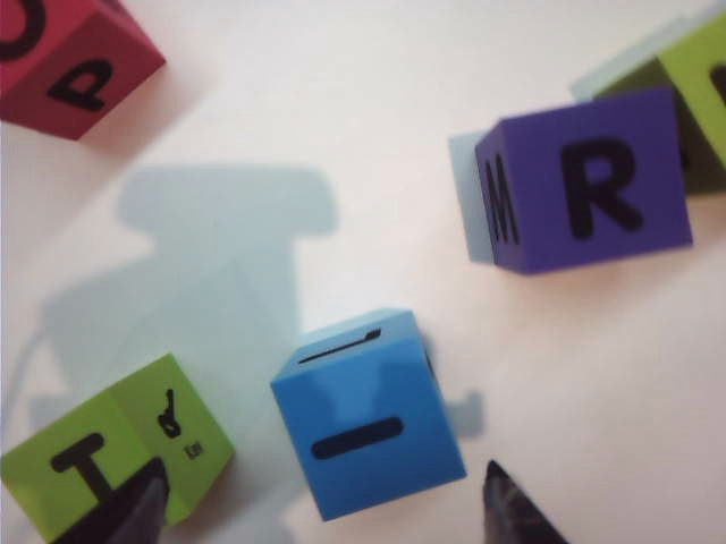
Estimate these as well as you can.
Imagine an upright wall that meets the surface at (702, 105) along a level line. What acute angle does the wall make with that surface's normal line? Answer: About 3 degrees
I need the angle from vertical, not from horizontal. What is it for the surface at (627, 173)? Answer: About 89 degrees
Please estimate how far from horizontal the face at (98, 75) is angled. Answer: About 89 degrees
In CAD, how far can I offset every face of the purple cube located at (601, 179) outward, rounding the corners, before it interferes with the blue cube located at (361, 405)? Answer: About 36 millimeters
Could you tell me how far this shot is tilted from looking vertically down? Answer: About 7 degrees
